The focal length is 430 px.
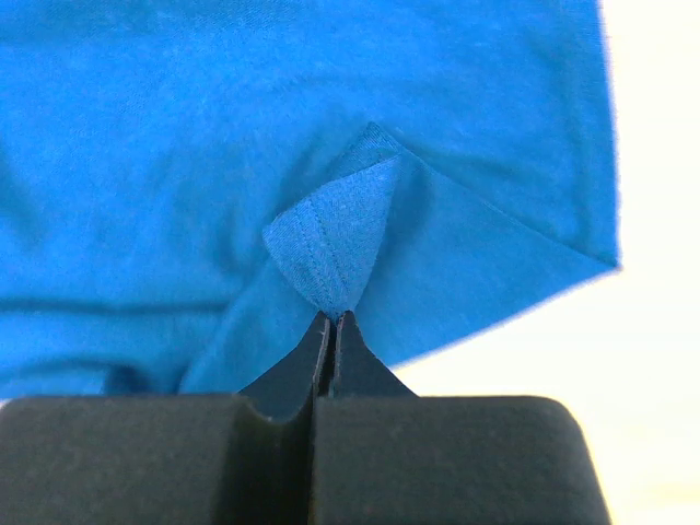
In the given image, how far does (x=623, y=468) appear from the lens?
0.207m

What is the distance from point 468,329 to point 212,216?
111 mm

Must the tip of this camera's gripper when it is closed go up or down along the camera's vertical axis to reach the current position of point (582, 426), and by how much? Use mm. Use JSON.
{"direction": "down", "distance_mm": 56}

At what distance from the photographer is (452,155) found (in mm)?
157

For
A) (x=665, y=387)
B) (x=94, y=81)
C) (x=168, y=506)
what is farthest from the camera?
(x=665, y=387)

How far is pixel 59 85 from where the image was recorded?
0.146 meters

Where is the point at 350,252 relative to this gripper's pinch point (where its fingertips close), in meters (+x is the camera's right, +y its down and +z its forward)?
(0.005, -0.024, 0.004)

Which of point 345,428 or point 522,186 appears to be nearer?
point 345,428

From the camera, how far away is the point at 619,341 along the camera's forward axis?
0.617 feet

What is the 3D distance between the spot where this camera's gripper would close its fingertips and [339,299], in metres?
0.009

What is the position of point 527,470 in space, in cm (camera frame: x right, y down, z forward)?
(1.2, 1.4, 3.0)

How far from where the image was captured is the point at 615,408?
0.647ft

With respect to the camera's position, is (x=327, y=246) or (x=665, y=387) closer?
(x=327, y=246)

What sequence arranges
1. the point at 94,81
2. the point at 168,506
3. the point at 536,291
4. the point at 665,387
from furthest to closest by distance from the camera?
the point at 665,387, the point at 536,291, the point at 94,81, the point at 168,506

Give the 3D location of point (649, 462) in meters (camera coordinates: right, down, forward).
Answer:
(0.144, 0.096, 0.207)

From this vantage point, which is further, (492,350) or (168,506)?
(492,350)

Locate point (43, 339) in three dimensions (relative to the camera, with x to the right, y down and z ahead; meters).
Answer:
(-0.118, 0.028, 0.162)

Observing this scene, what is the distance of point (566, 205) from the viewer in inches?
6.53

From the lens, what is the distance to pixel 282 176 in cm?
15.6

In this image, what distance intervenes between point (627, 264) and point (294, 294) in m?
0.139

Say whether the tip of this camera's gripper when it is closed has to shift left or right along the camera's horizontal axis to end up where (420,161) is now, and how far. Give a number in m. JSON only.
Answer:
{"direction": "right", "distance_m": 0.030}

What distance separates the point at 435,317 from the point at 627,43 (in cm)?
12.3

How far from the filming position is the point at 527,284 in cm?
17.4

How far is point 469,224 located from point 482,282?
0.025 metres

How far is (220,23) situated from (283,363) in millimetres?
117

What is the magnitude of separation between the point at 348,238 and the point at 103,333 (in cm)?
10.2

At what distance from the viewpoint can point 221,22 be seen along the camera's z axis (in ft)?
0.470
